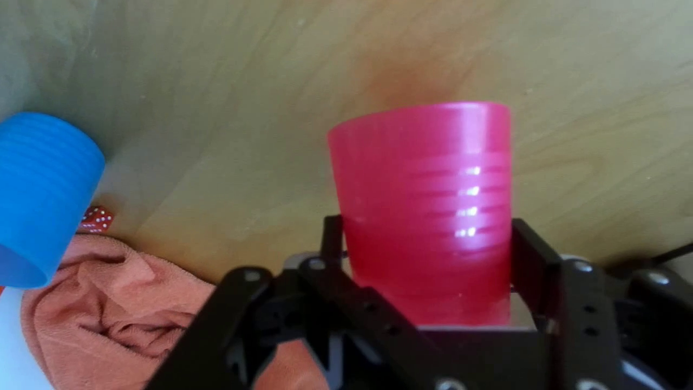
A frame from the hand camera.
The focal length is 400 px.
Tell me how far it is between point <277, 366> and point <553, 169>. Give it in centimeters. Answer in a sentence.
Going straight from point <277, 366> to point <553, 169> covers 31.0 centimeters.

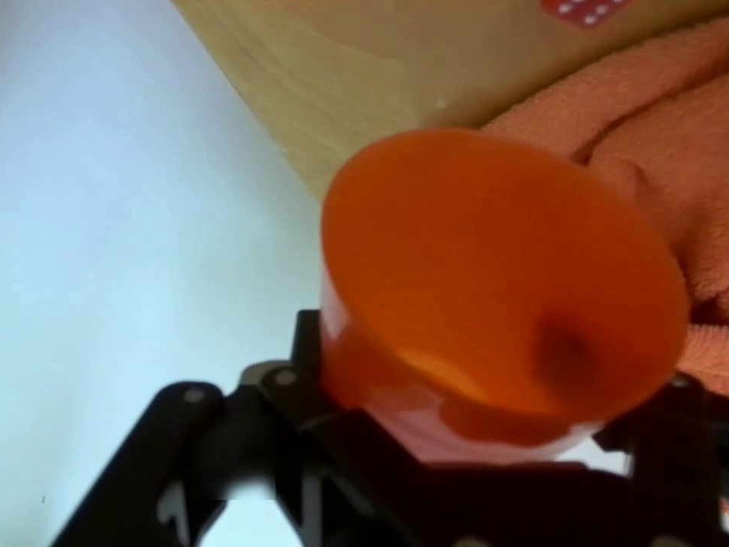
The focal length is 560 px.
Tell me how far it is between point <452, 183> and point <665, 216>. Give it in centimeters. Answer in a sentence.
Going straight from point <452, 183> to point <665, 216> covers 10.2 centimeters.

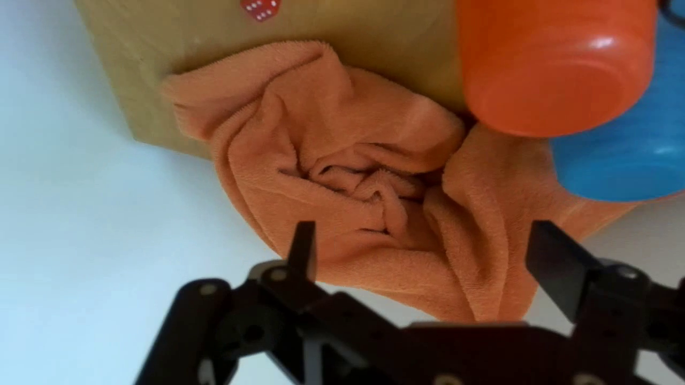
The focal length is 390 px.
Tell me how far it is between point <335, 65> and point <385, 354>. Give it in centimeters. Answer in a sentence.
Going straight from point <335, 65> to point <385, 354> covers 20.6 centimeters.

